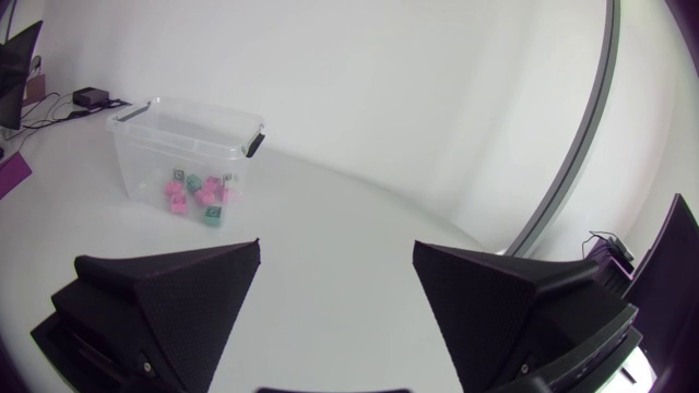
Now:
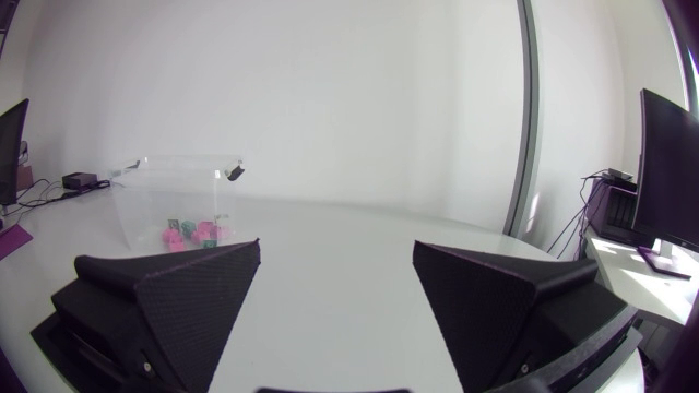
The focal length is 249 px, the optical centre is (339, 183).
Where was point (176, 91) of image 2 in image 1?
[207, 19]
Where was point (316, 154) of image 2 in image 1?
[345, 122]
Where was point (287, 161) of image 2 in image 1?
[313, 120]
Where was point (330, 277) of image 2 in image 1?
[328, 277]
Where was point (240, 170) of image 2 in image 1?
[260, 138]
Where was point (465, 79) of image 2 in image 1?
[522, 94]
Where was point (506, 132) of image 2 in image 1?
[540, 160]
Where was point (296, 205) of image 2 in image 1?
[311, 169]
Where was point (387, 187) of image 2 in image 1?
[407, 174]
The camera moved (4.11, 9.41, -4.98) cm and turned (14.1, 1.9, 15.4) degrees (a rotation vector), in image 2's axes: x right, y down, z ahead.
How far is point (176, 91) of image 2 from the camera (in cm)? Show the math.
Same point in image 1: (207, 19)
Lens distortion: too large to triangulate
Depth by eye ~ 71.8 cm
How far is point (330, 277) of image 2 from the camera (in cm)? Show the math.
Same point in image 1: (328, 277)
Lens distortion: small
Corrected for the turn = (328, 277) rotated by (-14.1, -1.9, -15.4) degrees = (356, 356)
Parallax in y = 356 - 277 = 79 px
Pixels from centre = 356 - 183 = 173 px
Depth = (focal length * move down - pixels from centre * move ahead) / parallax = (249 * 9.41 - 173 * (-4.98)) / 79 = (2343.09 - (-861.54)) / 79 = 3204.63 / 79 = 40.6 cm
